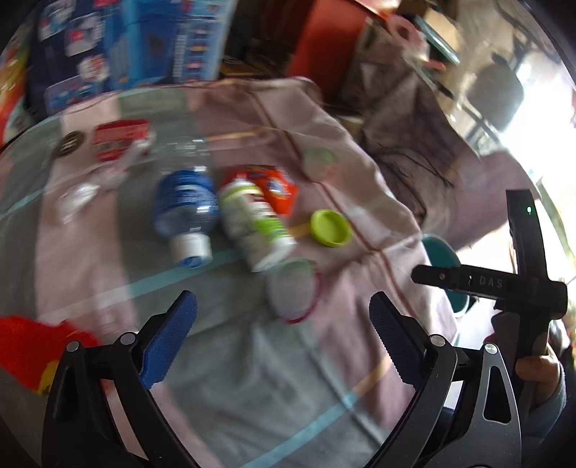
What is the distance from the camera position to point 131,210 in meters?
0.225

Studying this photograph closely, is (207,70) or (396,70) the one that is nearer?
(207,70)

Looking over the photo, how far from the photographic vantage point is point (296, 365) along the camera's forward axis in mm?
190

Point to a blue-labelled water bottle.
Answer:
(187, 216)

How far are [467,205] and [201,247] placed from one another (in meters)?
0.879

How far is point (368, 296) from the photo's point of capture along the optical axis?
258 mm

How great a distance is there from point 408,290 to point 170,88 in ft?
1.878

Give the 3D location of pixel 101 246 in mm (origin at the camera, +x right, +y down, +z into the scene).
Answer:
(-202, 14, 188)

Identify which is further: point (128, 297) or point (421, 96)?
point (421, 96)

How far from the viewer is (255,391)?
0.165m

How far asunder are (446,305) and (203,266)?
38.0 cm

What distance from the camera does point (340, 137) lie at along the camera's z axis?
0.377 metres

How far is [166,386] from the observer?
0.143m

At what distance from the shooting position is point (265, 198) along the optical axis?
0.263 metres

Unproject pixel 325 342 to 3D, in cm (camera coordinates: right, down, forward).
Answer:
(4.7, 11.6, 21.2)

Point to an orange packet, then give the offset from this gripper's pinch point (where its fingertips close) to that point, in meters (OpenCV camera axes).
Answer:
(277, 189), offset (-0.004, -0.090, 0.138)

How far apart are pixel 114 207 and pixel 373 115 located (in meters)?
0.652

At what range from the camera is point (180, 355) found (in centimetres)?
16.3

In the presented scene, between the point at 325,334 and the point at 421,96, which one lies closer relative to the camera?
the point at 325,334
